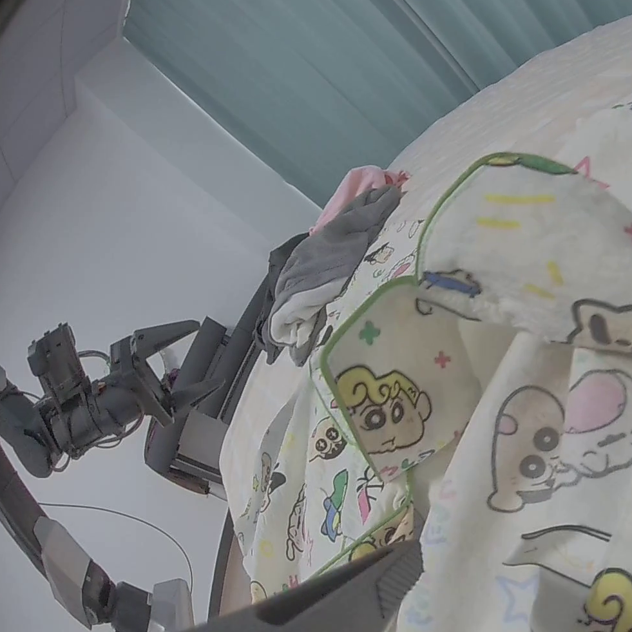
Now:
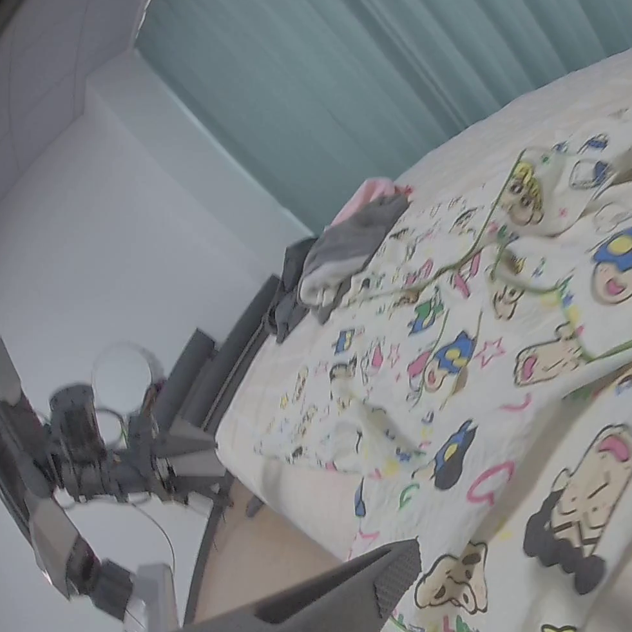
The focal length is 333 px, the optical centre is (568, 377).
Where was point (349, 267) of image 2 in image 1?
[324, 295]
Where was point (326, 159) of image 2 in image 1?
[329, 130]
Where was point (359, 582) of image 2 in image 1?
on the gripper
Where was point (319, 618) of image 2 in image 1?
on the gripper
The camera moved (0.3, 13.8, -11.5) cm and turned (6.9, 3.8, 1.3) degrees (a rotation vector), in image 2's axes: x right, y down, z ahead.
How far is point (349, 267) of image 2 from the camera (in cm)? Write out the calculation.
Match in image 1: (324, 295)
Lens distortion: too large to triangulate
Estimated depth ≈ 53.1 cm
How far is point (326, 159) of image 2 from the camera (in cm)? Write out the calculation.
Match in image 1: (329, 130)
Lens distortion: too large to triangulate
Estimated depth ≈ 156.7 cm
